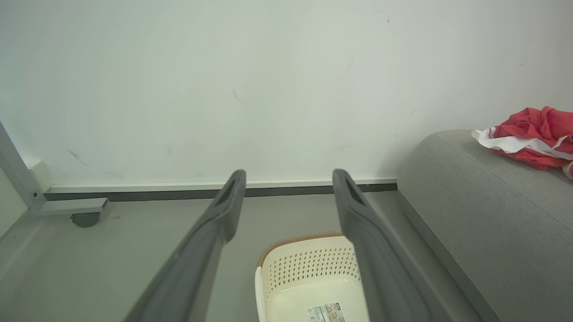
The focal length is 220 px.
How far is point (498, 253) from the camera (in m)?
0.422
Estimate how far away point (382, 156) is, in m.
0.782
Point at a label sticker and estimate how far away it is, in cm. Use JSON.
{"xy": [331, 307], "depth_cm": 49.6}
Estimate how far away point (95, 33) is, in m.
0.453
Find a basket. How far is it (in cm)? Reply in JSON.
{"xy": [309, 291], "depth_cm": 52.7}
